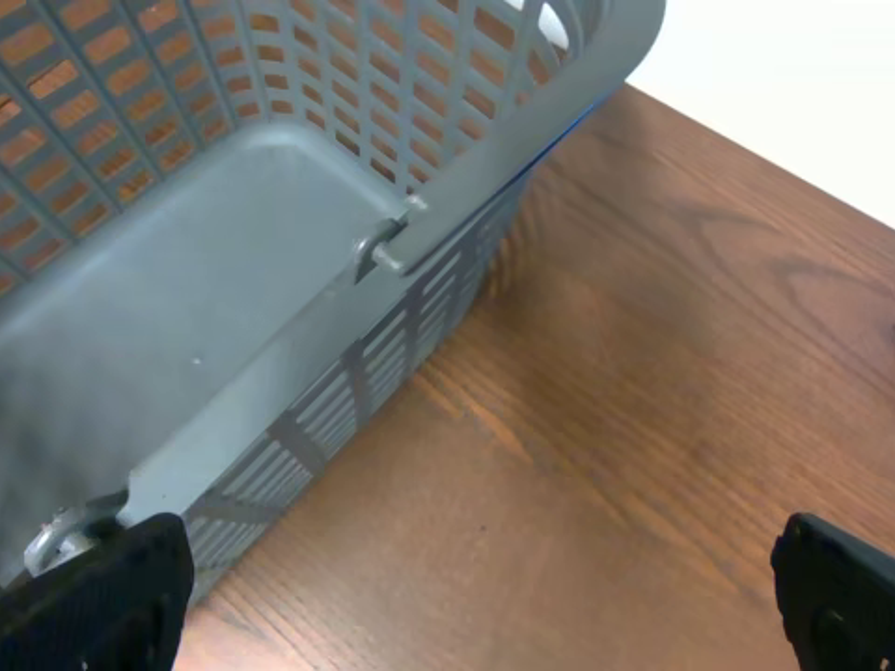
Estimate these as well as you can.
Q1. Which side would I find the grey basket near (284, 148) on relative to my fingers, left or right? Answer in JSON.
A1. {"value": "left"}

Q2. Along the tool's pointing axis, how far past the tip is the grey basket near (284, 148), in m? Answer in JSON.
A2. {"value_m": 0.417}

